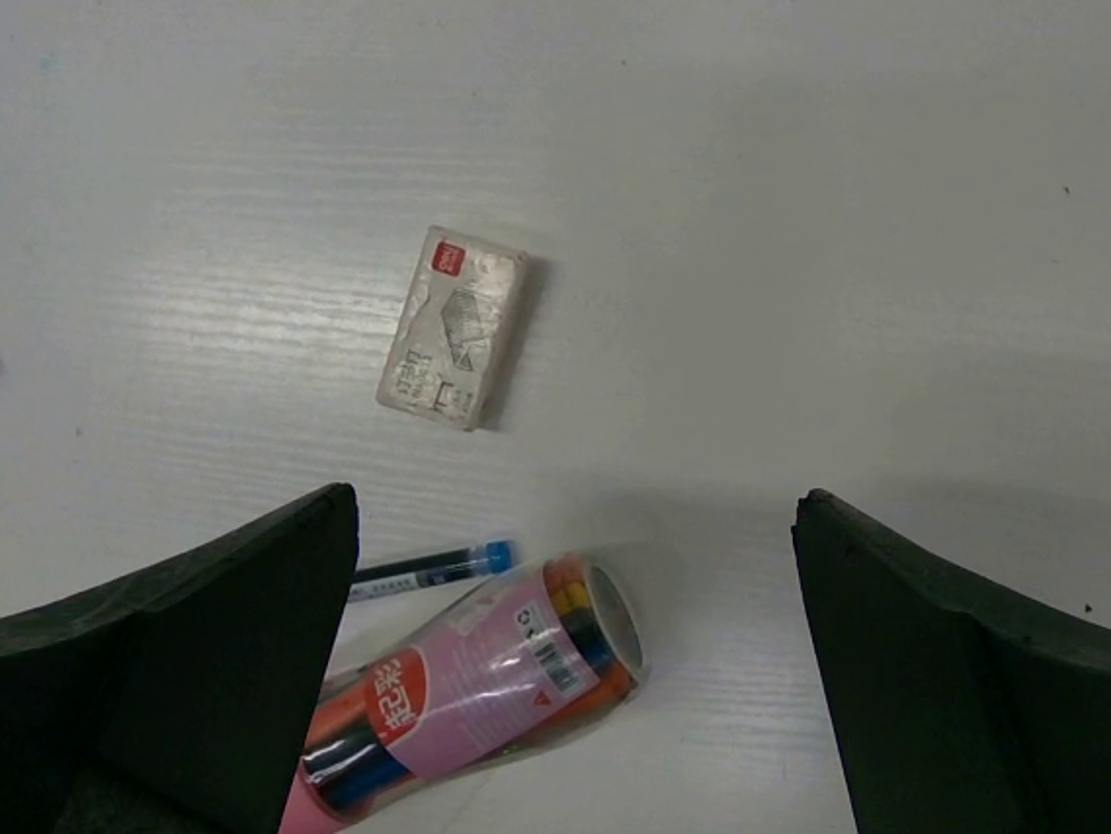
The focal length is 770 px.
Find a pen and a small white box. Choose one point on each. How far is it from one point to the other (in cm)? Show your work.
Pen: pixel (483, 559), depth ≈ 23.2 cm
Small white box: pixel (457, 319), depth ≈ 22.0 cm
Gap across the image ≈ 7.1 cm
Depth gap = 23.2 - 22.0 = 1.2 cm
Straight-line distance = sqrt(gap across the image^2 + depth gap^2) = sqrt(7.1^2 + 1.2^2) = 7.2 cm
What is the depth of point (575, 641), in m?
0.19
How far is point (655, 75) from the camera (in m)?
0.23
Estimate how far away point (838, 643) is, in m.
0.12
